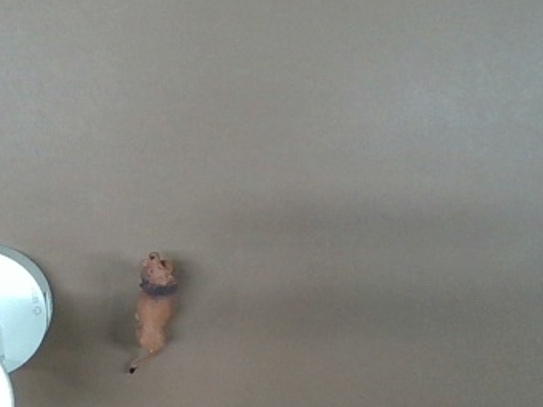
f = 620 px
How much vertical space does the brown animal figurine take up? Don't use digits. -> seven centimetres
